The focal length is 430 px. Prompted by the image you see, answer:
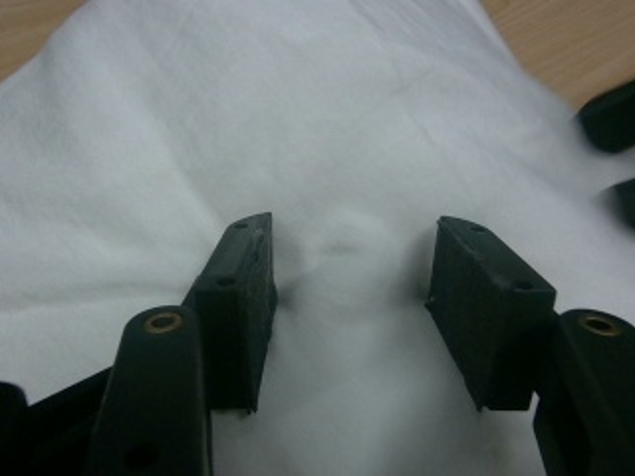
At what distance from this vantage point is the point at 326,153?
0.508 ft

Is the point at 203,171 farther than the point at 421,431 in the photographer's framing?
Yes

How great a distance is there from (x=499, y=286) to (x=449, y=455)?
0.150 feet

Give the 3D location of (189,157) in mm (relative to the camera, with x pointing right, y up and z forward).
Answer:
(-43, 27, 143)

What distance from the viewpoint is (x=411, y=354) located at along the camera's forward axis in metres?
0.112

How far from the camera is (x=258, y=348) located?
91 mm

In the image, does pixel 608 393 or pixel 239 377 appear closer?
pixel 608 393

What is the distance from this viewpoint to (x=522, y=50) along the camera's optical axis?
0.281 meters

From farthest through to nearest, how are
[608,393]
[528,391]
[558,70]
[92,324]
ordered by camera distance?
[558,70] > [92,324] > [528,391] > [608,393]

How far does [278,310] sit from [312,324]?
0.011 m

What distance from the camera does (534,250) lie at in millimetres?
142

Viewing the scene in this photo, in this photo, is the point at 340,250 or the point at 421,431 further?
the point at 340,250

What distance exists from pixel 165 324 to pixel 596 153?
0.186 m

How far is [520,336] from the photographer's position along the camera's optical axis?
74mm

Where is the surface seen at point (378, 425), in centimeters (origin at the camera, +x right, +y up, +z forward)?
(1.4, -4.3, 9.8)

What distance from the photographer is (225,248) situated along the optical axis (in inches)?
3.58

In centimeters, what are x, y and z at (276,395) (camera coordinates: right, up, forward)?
(-1.0, -3.7, 10.1)

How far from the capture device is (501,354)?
0.075m

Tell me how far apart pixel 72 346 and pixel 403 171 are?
115 millimetres

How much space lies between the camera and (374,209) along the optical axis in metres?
0.145

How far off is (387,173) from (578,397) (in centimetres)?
10.3

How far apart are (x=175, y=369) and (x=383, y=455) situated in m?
0.057

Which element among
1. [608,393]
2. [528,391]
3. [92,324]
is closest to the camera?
[608,393]
